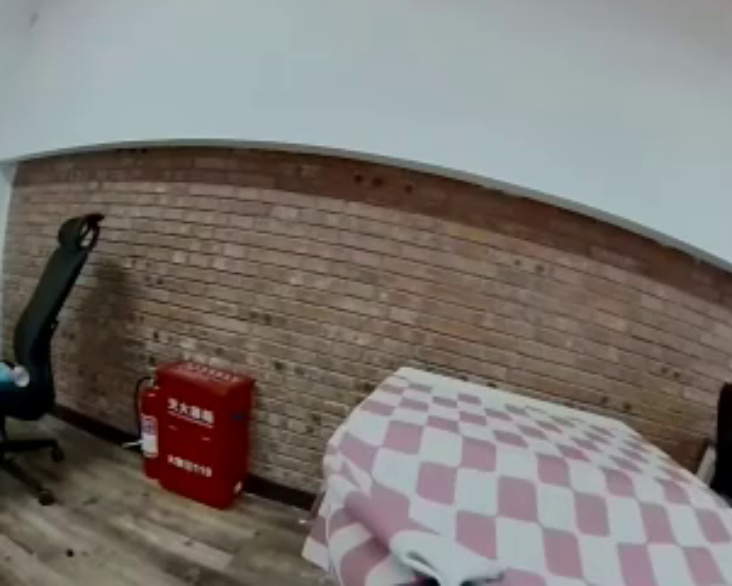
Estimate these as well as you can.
Determine the distance from the spot at <383, 327> to the spot at <222, 130>. Give it in meters. Just the number.
1.03
How far apart are the spot at <684, 370> and the spot at <159, 322> in real space, point to point? Give it in meters. Just the number.
2.33
With the spot at <383, 327> as zero, what's the depth of the spot at <159, 322>? Give it in meters. Just the number.
0.27
What's the distance to the spot at <273, 280> from the camera position? Give it in meters. Just the number.
1.57
